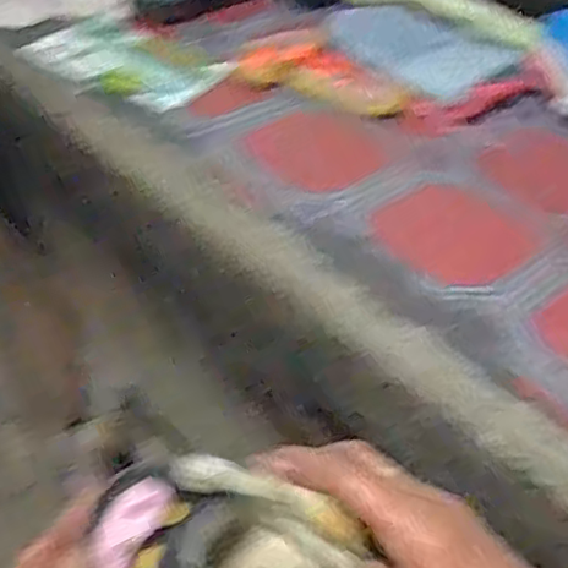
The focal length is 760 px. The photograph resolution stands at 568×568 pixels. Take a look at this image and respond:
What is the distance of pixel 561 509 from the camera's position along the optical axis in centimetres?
49.2

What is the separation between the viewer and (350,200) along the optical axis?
27.85 inches

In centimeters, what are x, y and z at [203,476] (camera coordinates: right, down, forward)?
(-3.2, 7.8, 30.6)

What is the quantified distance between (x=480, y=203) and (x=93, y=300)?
1.804 ft

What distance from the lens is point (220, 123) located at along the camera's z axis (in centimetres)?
75.8

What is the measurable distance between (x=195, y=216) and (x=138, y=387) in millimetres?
400

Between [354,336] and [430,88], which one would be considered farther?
[430,88]

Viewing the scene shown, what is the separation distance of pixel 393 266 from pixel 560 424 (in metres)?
0.188

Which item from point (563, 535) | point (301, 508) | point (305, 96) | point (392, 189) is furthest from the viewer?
point (305, 96)

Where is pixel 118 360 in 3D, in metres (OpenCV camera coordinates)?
(-0.226, 0.104, 1.027)

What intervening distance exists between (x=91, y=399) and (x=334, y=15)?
1.982 ft

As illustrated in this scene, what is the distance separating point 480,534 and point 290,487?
0.077 meters

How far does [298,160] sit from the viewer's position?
0.744m

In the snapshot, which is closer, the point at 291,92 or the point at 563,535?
the point at 563,535

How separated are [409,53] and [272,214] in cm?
33.3

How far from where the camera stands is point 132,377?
1018 millimetres

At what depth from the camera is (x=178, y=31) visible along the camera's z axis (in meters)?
0.934

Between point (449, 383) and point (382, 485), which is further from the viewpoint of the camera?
point (449, 383)

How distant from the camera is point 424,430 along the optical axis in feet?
1.881

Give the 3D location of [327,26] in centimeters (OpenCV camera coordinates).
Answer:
(5.2, -31.1, 91.9)

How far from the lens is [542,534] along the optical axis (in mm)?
509

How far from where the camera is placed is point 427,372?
55.5cm

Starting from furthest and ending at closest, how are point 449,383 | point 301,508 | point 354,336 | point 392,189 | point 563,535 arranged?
point 392,189
point 354,336
point 449,383
point 563,535
point 301,508
